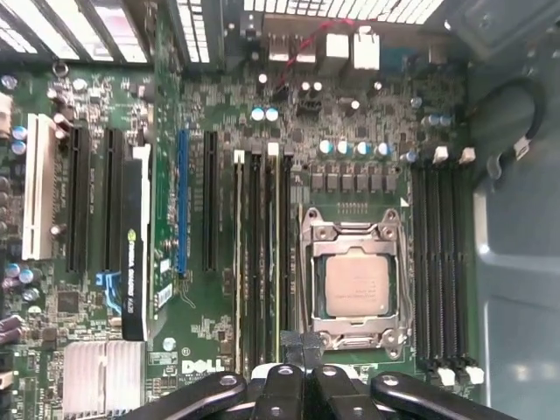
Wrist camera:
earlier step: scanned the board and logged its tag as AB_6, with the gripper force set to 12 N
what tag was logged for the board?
AB_6

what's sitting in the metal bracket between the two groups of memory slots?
the processor

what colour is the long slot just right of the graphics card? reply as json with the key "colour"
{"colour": "blue"}

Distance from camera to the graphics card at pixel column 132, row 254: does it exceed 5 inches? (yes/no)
yes

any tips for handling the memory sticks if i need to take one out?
release the clips at the ends of the slot first, then lift the stick straight up by its edges without touching the contacts.

